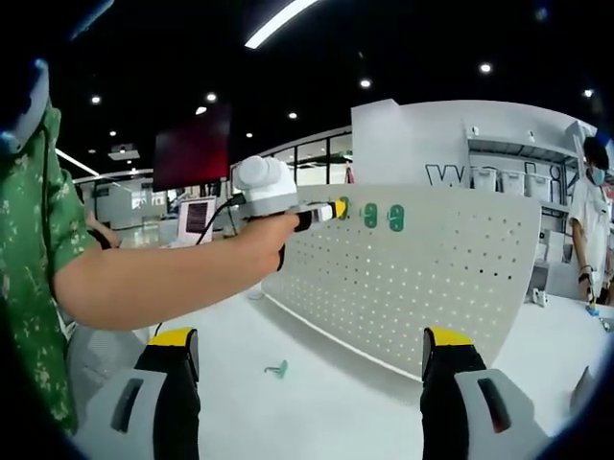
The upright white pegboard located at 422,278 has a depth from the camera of 29.2 centimeters.
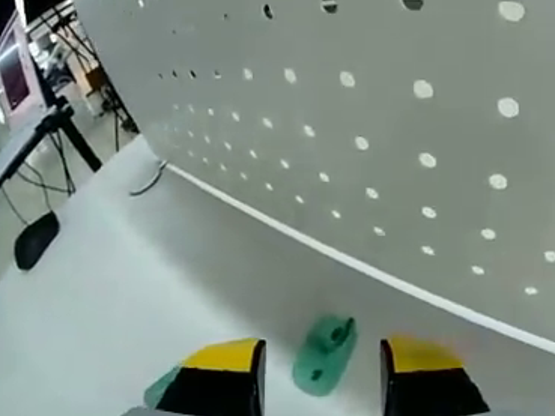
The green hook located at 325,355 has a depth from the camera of 15.7 centimeters.
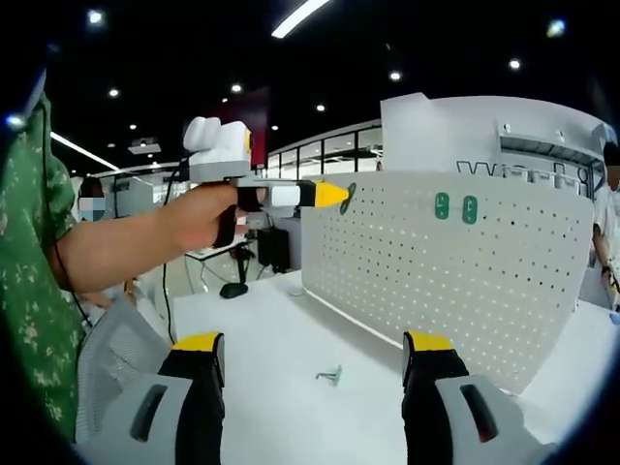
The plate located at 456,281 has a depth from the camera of 28.3 centimeters.
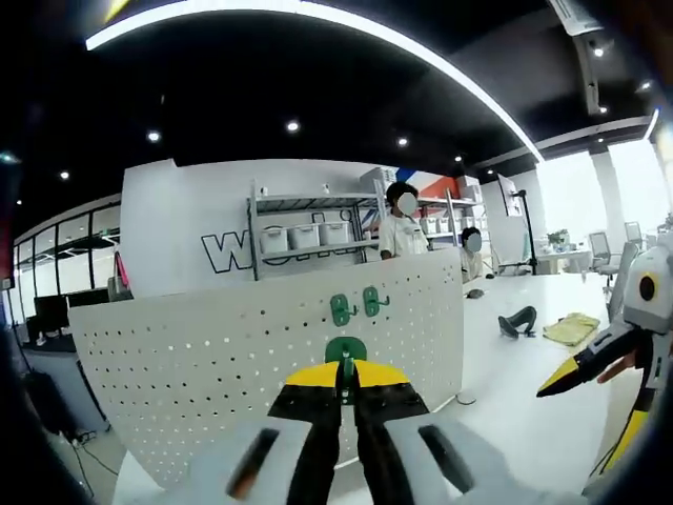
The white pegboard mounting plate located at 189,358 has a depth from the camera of 20.3 centimeters.
